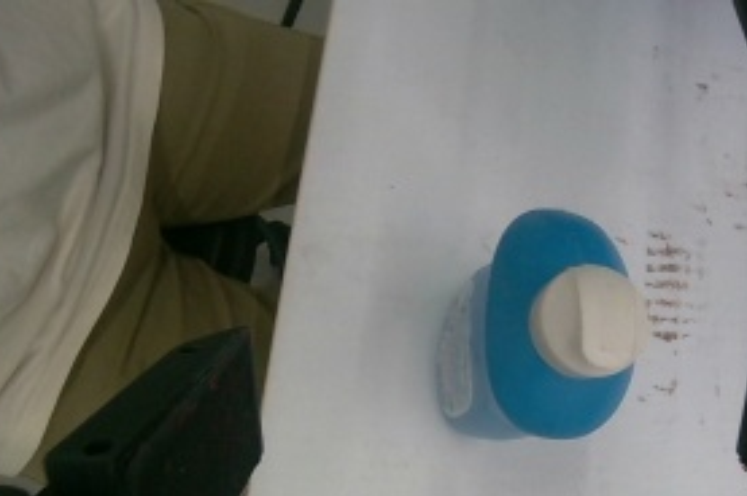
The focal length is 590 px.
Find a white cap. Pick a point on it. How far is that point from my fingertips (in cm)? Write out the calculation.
Where the fingertips would meet: pixel (490, 357), depth ≈ 11.2 cm
White cap: pixel (589, 324), depth ≈ 16.1 cm
Forward = object depth - fingertip depth = 16.1 - 11.2 = 4.9 cm
Right of the fingertips ≈ 3.1 cm
Down from the fingertips ≈ -0.6 cm
Distance = sqrt(forward^2 + right^2 + down^2) = sqrt(4.9^2 + 3.1^2 + (-0.6)^2) = 5.8 cm
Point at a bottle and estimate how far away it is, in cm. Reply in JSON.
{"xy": [546, 335], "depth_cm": 16.9}
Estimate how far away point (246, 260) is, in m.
0.546
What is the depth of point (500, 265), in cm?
20.3
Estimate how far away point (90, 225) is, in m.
0.394
